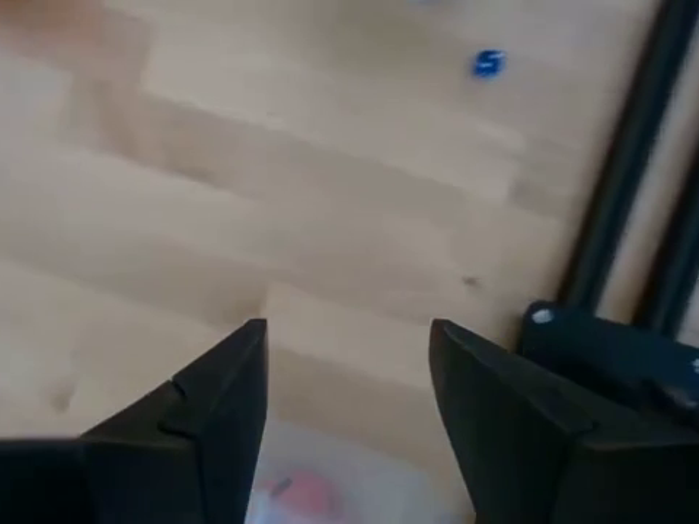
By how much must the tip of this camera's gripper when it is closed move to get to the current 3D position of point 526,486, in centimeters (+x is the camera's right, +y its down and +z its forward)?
(2.4, 1.5, -3.8)

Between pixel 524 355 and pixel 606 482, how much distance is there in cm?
27.8

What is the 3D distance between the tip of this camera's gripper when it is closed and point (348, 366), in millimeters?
229

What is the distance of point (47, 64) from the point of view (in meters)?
0.305

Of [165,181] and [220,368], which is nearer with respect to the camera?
[220,368]

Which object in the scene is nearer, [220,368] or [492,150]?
[220,368]

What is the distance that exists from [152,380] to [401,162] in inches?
9.11

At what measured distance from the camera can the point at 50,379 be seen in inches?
12.72

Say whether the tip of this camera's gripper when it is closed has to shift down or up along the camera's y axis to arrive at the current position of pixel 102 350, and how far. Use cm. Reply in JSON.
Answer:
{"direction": "down", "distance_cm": 4.5}

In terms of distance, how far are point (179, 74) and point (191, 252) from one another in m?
0.120

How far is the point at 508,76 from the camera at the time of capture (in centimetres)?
32.2

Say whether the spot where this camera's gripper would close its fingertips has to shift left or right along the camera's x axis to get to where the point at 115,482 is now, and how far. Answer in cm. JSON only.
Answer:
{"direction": "left", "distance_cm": 2.1}

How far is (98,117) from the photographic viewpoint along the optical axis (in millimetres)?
309

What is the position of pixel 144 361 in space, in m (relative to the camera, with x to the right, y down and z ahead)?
(-0.145, 0.071, 0.325)

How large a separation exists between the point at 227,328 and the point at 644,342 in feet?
0.885

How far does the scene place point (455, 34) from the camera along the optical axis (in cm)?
31.8

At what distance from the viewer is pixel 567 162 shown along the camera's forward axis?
0.329m

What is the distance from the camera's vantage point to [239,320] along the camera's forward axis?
0.326m

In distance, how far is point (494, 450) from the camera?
0.081m

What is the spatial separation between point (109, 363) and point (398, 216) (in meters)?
0.228

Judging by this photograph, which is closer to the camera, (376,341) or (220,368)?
(220,368)

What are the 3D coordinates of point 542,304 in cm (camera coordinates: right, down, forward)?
(12.6, 2.8, 32.2)

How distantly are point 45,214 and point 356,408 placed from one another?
256 mm

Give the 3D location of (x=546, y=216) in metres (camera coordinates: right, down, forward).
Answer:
(0.132, -0.031, 0.331)

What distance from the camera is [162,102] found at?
0.311 meters
